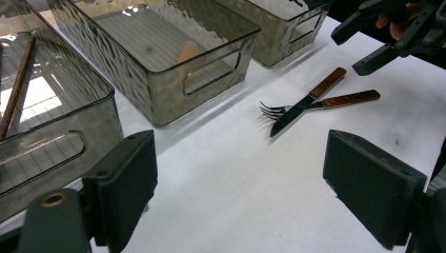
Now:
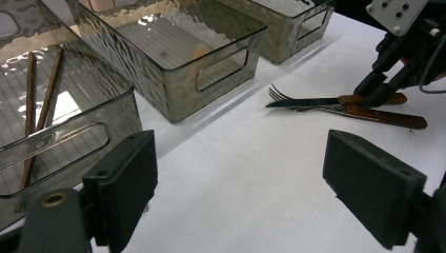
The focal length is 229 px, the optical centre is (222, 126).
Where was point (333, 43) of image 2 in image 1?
[325, 48]
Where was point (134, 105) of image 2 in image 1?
[114, 110]
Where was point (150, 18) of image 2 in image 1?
[136, 8]
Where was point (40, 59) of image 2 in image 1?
[7, 47]
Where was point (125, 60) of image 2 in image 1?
[106, 56]
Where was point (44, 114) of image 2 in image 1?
[9, 113]
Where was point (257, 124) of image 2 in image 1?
[246, 131]
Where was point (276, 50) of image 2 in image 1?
[267, 52]
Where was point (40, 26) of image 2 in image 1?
[8, 10]
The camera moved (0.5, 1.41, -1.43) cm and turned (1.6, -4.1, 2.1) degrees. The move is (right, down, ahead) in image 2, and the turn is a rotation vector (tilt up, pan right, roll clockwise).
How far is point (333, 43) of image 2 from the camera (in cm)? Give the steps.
Match in image 1: (325, 48)
Lens distortion: small
With the camera's turn undone = (325, 48) rotated by (-1.6, 4.1, -2.1) degrees = (341, 48)
Disparity in x = 341 − 333 = 8 px, too small to triangulate
Estimated depth ≈ 41.8 cm
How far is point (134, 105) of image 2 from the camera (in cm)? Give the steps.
Match in image 1: (114, 110)
Lens distortion: small
With the camera's turn undone = (114, 110) rotated by (-1.6, 4.1, -2.1) degrees = (133, 120)
Disparity in y = 120 − 105 = 15 px
Pixels from centre = 120 − 126 = -6 px
Depth = (focal length × move down − pixels from centre × move ahead) ÷ disparity = (229 × 1.41 − (-6) × (-1.43)) ÷ 15 = (322.89 − 8.58) ÷ 15 = 314.31 ÷ 15 = 21.0 cm
